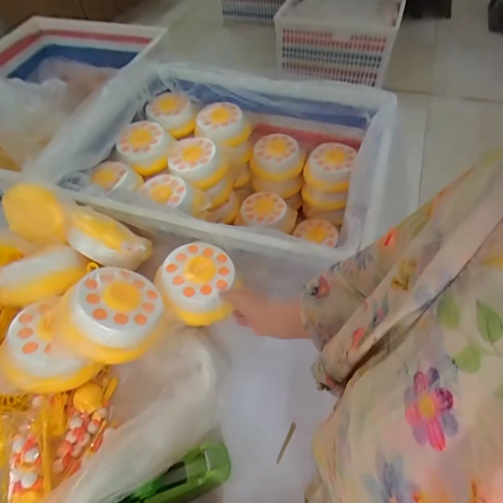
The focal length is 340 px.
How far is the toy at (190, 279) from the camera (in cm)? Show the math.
Endpoints: (194, 241), (194, 326)
Real span ≈ 17.5 cm
Span in pixels = 326 - 241 = 85 px
Depth = focal length × real span / span in pixels = 340 × 17.5 / 85 = 70.0 cm
